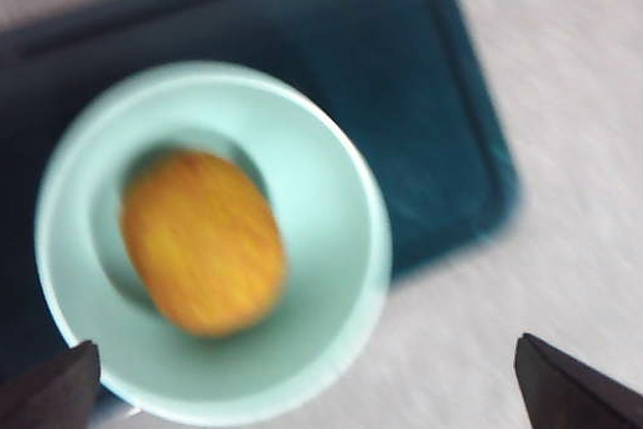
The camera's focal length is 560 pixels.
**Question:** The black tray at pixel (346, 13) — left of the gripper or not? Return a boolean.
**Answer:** False

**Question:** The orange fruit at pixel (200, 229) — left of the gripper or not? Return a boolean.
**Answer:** True

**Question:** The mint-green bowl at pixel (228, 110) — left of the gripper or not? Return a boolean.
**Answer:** True

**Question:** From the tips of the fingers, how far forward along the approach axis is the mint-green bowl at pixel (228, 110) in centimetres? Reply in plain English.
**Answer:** Approx. 12.0 cm.

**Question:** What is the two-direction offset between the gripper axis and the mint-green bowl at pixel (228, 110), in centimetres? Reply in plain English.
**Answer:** The gripper should go 3.4 cm to the left and 3.2 cm up.

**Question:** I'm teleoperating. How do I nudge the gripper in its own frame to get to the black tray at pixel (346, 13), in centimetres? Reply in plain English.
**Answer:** The hand-frame displacement from the fingertips to the black tray at pixel (346, 13) is 1.6 cm to the right, 6.8 cm up and 18.0 cm forward.

